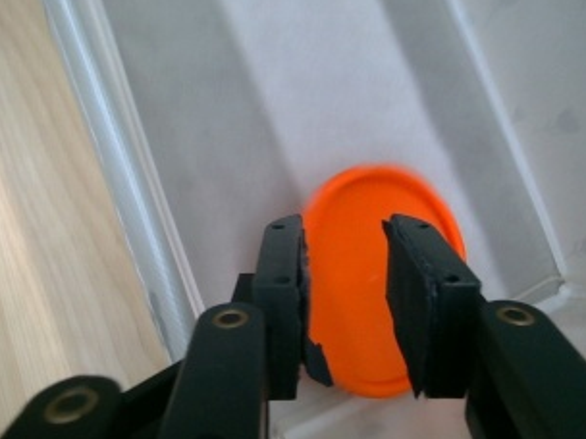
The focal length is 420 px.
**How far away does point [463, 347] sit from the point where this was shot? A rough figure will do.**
Somewhere near 7 cm.

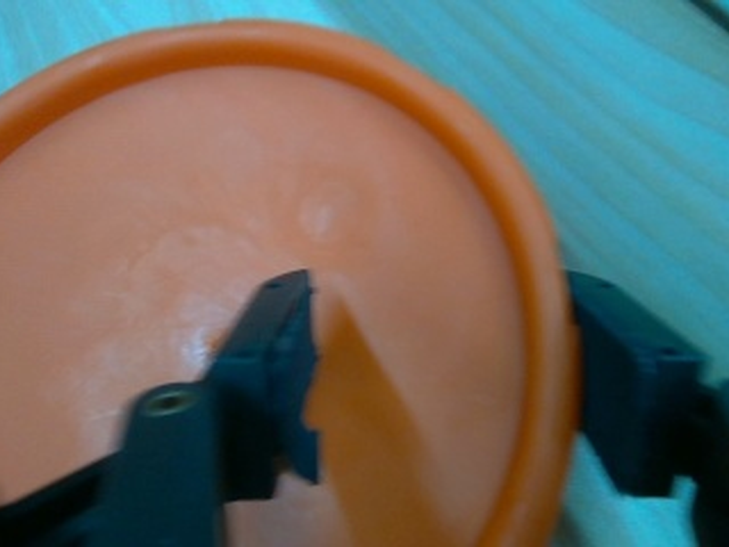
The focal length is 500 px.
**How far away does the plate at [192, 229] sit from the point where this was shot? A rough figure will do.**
Somewhere near 11 cm.

